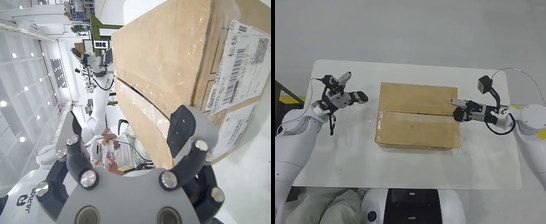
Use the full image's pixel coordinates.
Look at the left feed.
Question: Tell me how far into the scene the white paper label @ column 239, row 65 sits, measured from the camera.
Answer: The z-distance from the camera to the white paper label @ column 239, row 65 is 3.8 in.

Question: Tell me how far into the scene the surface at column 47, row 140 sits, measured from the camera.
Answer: The z-distance from the camera to the surface at column 47, row 140 is 202.4 in.

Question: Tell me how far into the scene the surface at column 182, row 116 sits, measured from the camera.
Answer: The z-distance from the camera to the surface at column 182, row 116 is 3.5 in.

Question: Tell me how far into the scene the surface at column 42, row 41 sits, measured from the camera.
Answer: The z-distance from the camera to the surface at column 42, row 41 is 216.1 in.

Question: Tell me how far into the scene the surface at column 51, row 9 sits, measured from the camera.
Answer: The z-distance from the camera to the surface at column 51, row 9 is 166.4 in.

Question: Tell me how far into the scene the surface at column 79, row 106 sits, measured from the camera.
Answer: The z-distance from the camera to the surface at column 79, row 106 is 243.0 in.

